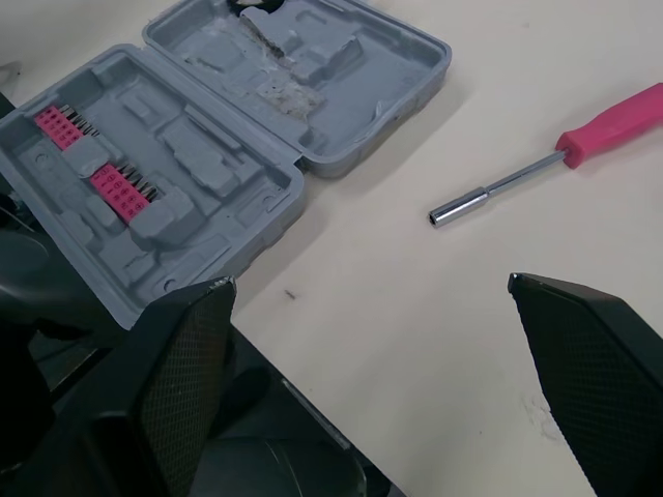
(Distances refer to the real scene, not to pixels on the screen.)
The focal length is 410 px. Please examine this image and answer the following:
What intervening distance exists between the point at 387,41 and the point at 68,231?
251mm

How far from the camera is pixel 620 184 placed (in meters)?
0.242

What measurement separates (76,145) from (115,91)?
0.216ft

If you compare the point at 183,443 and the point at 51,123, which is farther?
the point at 51,123

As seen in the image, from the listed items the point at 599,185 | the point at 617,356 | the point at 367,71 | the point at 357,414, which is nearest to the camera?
the point at 617,356

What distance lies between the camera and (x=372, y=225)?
0.799ft

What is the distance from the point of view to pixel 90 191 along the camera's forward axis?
25.4 cm

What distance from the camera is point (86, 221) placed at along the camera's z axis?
0.239 metres

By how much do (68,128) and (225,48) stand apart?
130 millimetres

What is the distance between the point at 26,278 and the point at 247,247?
220 millimetres

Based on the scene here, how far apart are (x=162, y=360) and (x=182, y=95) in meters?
0.268

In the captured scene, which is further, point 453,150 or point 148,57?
point 148,57

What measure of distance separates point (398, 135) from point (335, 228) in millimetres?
82

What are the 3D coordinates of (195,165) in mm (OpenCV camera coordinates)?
(-87, -53, 255)

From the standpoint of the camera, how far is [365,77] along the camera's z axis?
11.43 inches

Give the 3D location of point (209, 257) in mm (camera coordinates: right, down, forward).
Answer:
(-68, 4, 222)

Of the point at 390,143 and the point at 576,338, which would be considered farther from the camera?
the point at 390,143

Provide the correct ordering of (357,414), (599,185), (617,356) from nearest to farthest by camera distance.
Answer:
(617,356) < (357,414) < (599,185)

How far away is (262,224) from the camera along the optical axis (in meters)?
0.224

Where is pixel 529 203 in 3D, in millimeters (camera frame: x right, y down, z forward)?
(118, -28, 242)

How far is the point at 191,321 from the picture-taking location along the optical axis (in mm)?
73

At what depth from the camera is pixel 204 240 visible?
0.232 metres

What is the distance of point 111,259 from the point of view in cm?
22.7
